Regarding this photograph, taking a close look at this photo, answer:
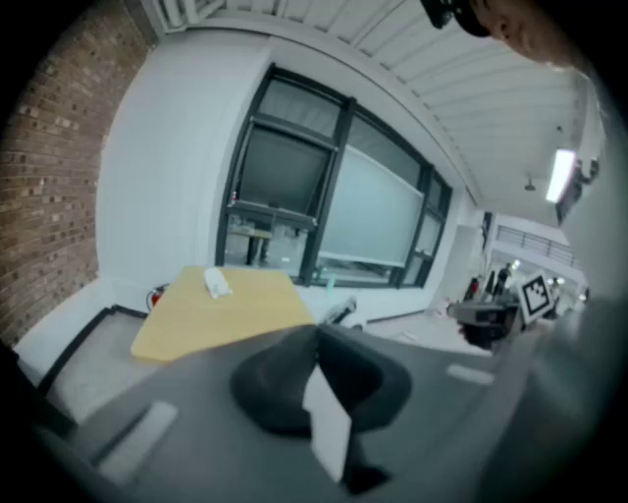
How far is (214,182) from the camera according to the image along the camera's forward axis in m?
0.837

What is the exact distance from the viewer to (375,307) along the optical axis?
5.236ft

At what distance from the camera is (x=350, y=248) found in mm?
1772

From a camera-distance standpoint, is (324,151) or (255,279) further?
(324,151)

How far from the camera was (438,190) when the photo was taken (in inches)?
79.25

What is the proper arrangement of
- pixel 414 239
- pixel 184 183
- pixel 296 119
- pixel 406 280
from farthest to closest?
pixel 406 280 → pixel 414 239 → pixel 296 119 → pixel 184 183

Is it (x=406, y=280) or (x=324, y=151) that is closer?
(x=324, y=151)

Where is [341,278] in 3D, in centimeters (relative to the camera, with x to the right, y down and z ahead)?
(36.1, 38.4, 202.3)

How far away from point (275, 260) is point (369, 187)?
4.532 ft

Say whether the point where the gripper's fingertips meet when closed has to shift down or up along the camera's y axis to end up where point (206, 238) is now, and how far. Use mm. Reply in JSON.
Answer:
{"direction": "up", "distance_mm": 145}

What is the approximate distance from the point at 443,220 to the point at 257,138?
3.034 meters

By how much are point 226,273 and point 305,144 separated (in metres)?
1.376

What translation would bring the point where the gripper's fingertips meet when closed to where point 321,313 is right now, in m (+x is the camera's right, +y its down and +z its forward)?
(0.040, 0.518, 1.172)

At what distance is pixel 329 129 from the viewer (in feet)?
4.479

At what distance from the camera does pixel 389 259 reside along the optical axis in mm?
2022

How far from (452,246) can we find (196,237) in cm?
340.9

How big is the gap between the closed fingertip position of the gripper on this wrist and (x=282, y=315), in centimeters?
51.5

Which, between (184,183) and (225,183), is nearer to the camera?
(184,183)

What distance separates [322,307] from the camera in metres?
1.367

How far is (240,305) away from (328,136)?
1.764 m

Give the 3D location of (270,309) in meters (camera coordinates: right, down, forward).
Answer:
(-0.189, 0.244, 0.574)

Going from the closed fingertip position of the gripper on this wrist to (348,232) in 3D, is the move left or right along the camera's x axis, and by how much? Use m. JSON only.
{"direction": "right", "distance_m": 0.374}

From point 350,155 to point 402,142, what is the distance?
0.909 m

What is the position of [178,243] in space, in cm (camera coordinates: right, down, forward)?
(-100.1, -5.7, 84.5)

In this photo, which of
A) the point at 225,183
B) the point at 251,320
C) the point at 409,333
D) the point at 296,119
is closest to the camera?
the point at 251,320

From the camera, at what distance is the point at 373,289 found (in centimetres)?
197.6

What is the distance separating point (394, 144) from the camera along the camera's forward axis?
5.264 ft
